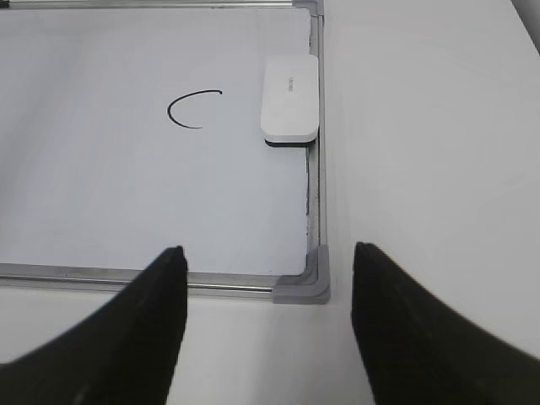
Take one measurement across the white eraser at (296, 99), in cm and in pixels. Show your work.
True size ≈ 6.1 cm
Edges: (262, 99), (318, 99)
Apparent size = 318 - 262 = 56 px
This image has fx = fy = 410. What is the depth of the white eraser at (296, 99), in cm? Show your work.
Distance from the camera = focal length * true size / apparent size = 410 * 6.1 / 56 = 44.7 cm
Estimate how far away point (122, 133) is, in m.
0.460
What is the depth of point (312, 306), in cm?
33.9
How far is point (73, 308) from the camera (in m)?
0.348
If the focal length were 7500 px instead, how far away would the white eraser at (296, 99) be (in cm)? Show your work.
Distance from the camera = focal length * true size / apparent size = 7500 * 6.1 / 56 = 817.0 cm
